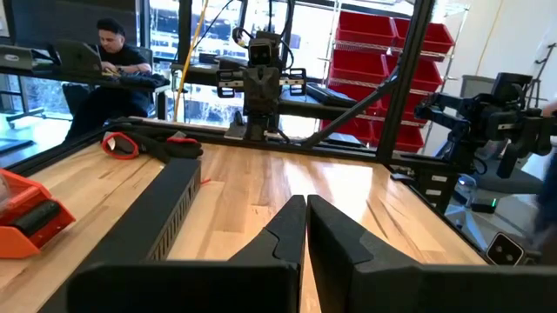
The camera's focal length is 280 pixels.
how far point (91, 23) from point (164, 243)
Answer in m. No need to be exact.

roughly 3.40 m

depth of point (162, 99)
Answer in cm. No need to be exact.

That's 222 cm.

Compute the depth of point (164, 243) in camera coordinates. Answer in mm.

308 mm.

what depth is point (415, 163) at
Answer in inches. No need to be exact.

Roughly 32 in from the viewpoint.

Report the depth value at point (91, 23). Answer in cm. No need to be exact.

Roughly 281 cm from the viewpoint.

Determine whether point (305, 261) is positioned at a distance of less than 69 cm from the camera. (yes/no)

Yes

